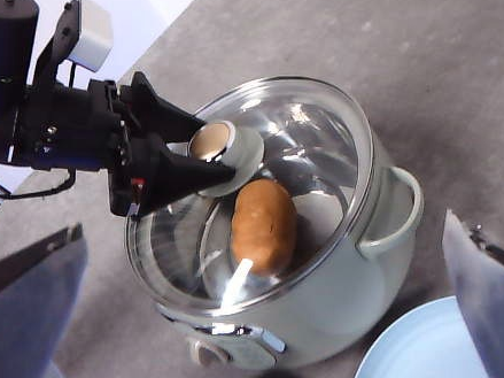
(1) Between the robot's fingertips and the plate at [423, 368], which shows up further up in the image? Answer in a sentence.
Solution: The robot's fingertips are further up in the image.
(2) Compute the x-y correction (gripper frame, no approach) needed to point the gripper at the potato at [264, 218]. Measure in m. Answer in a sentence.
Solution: Move the gripper 0.004 metres left and 0.156 metres down.
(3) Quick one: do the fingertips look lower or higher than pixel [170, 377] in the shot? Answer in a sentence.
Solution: In the shot, the fingertips appear higher than pixel [170, 377].
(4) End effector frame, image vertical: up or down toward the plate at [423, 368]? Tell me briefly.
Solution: Down, in the camera frame.
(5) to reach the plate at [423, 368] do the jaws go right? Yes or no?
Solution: Yes
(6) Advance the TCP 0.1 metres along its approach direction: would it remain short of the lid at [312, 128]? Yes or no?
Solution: Yes
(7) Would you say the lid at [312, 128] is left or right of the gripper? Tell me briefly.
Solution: Right, as far as I can tell.
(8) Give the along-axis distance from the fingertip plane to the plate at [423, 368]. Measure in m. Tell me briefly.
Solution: The plate at [423, 368]: 0.207 metres.
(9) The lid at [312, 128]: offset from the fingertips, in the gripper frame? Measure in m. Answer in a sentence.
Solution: The TCP reaches the lid at [312, 128] after a tool-frame translation of 0.042 metres right, 0.099 metres down and 0.351 metres forward.
